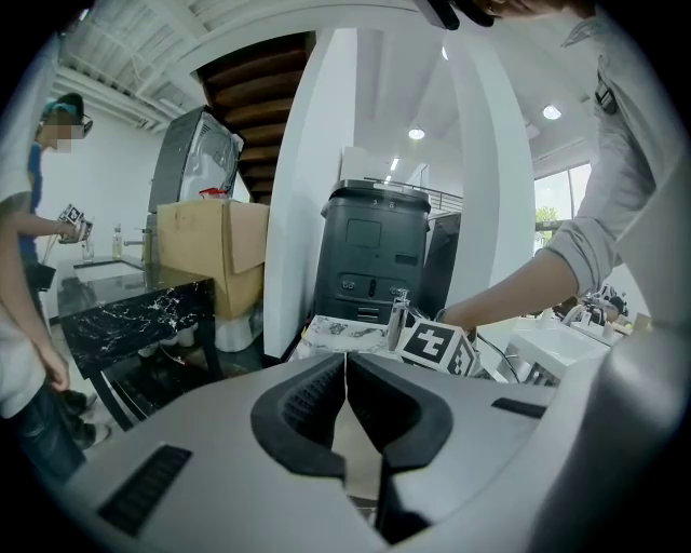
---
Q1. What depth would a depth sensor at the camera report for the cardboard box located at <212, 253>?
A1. approx. 50.4 centimeters

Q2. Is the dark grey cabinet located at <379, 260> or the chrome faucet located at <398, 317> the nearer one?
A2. the chrome faucet

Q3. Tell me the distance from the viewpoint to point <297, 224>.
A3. approx. 81.1 centimeters

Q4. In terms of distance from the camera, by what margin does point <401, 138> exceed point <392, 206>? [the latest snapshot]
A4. approx. 281.2 centimeters

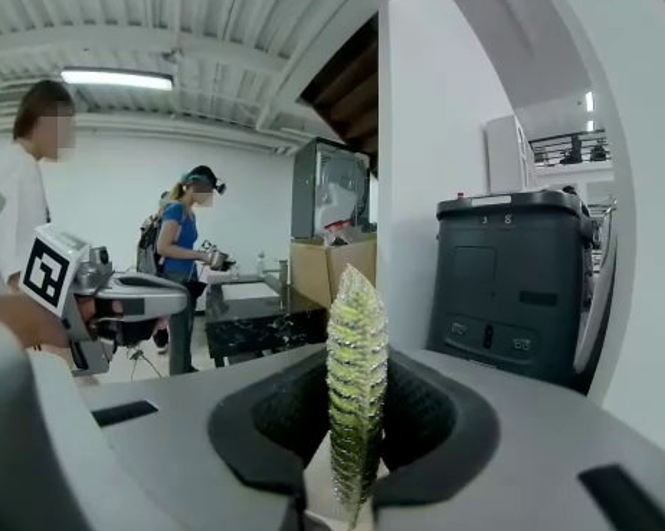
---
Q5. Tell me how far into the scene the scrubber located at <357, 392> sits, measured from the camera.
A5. approx. 8.3 centimeters

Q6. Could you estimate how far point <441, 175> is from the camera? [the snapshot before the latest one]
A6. approx. 378.5 centimeters

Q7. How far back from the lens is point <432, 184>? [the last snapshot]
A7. approx. 106.8 centimeters

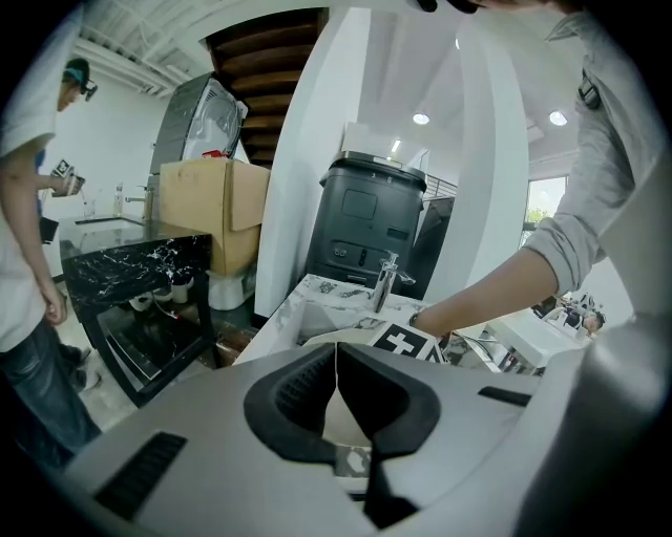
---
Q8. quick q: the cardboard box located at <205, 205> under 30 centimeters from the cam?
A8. no

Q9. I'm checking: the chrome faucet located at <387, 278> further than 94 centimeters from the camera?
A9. no

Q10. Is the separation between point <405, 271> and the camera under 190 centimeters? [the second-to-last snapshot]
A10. yes

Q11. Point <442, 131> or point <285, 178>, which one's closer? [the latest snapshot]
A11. point <285, 178>

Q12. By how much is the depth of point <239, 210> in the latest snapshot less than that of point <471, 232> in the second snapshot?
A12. 15.5 centimeters

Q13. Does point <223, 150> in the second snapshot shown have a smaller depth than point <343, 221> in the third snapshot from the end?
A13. no

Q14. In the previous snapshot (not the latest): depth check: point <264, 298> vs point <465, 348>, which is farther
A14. point <264, 298>

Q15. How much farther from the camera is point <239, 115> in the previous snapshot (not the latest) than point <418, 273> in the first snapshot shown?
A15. 199.3 centimeters

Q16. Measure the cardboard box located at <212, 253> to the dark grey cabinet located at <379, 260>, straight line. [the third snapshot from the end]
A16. approx. 71.4 centimeters

